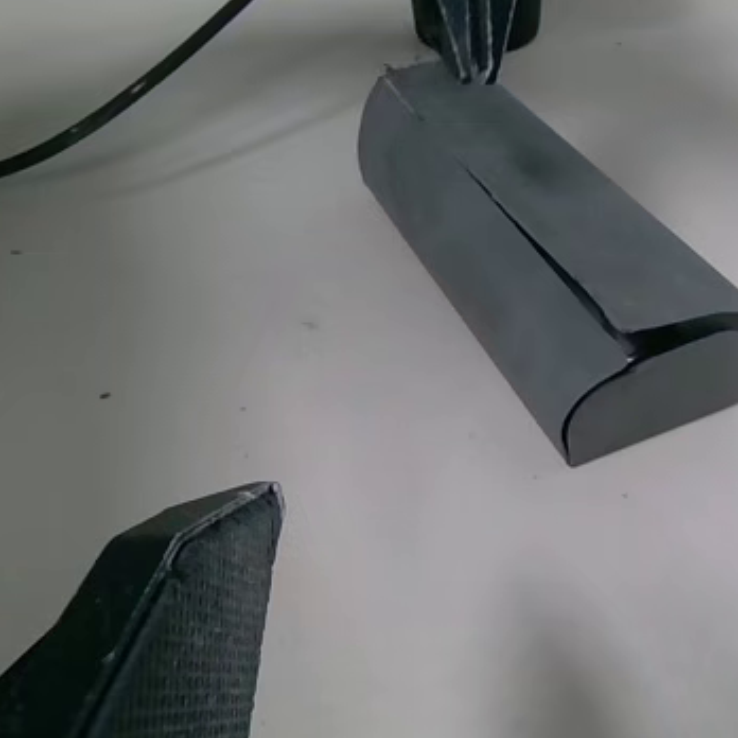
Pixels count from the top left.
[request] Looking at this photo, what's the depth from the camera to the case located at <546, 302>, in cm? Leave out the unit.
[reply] 21.2
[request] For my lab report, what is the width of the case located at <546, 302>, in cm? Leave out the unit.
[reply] 6.1
